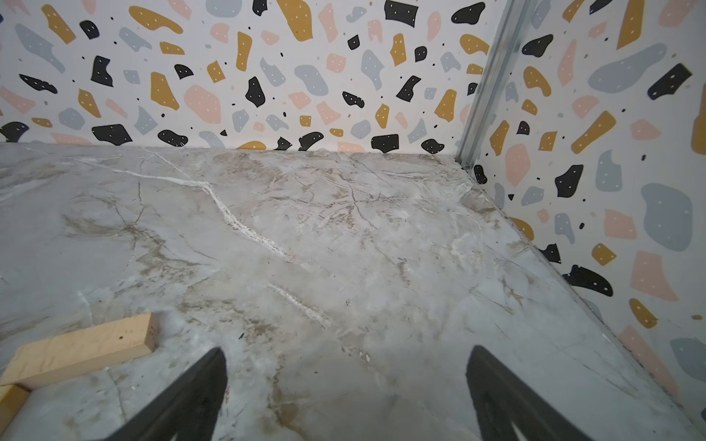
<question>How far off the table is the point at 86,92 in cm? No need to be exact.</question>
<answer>It's 7 cm up.</answer>
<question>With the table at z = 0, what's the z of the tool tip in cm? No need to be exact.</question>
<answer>The drop is 10 cm.</answer>
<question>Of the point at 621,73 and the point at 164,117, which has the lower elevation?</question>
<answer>It's the point at 164,117.</answer>
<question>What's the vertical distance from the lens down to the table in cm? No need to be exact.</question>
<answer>It's 19 cm up.</answer>
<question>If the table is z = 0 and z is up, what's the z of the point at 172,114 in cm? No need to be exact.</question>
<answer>Its height is 4 cm.</answer>
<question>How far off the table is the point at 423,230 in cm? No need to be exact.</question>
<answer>Its height is 0 cm.</answer>
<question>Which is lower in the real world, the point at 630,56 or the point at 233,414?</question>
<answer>The point at 233,414 is lower.</answer>
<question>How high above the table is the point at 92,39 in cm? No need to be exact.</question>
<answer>It's 14 cm up.</answer>
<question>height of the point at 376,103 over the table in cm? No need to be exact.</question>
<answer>Its height is 7 cm.</answer>
